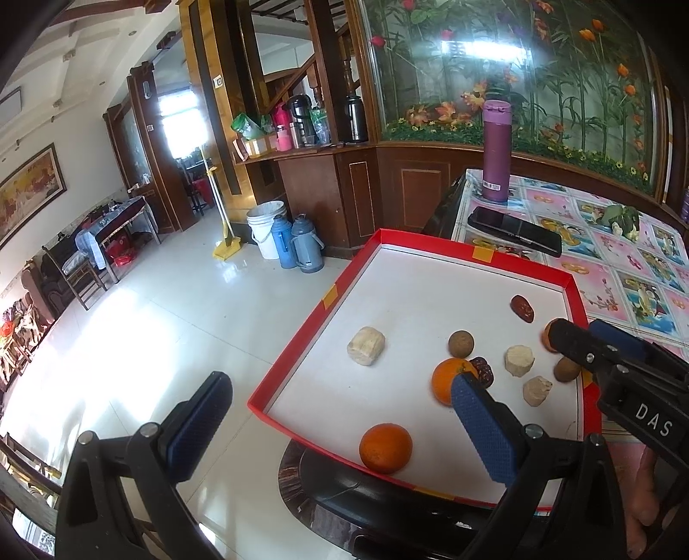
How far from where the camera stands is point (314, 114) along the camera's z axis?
4.616 ft

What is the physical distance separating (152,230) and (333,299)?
369.1cm

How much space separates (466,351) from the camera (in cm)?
19.2

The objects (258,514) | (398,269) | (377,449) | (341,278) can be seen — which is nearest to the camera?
(377,449)

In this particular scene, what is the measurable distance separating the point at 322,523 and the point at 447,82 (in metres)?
1.596

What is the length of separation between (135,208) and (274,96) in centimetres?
229.7

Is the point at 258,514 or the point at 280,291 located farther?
the point at 280,291

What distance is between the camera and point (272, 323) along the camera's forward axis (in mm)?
1411

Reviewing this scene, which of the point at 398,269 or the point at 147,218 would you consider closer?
the point at 398,269

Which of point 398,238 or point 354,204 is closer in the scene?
point 398,238

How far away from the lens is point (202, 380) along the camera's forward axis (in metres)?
1.171

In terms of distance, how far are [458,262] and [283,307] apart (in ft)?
4.252

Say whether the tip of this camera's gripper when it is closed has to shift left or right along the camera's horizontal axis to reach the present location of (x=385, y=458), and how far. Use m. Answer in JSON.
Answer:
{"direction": "right", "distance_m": 0.026}

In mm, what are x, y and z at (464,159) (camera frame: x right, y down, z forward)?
(633, -705, 1113)

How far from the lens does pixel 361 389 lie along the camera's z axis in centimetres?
19.6

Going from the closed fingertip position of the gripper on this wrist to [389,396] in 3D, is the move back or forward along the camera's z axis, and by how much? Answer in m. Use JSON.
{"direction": "forward", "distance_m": 0.058}

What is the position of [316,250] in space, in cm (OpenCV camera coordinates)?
(-15.1, -29.2, 165.8)

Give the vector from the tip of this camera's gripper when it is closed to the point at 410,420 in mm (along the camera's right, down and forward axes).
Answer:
(51, 54, 41)

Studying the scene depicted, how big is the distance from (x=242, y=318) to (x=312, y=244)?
0.620 metres

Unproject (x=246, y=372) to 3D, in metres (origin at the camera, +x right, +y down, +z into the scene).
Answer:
(-0.448, 0.363, 1.179)

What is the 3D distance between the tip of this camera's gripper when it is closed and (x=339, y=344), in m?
0.102

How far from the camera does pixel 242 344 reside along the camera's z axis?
132.6 cm

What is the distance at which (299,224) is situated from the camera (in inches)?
61.44

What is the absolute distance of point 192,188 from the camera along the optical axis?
3.028 meters

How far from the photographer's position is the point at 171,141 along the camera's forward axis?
2605 millimetres

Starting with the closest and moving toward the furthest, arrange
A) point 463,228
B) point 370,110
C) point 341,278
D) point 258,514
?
point 341,278
point 463,228
point 258,514
point 370,110

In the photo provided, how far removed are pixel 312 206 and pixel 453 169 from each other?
2.912ft
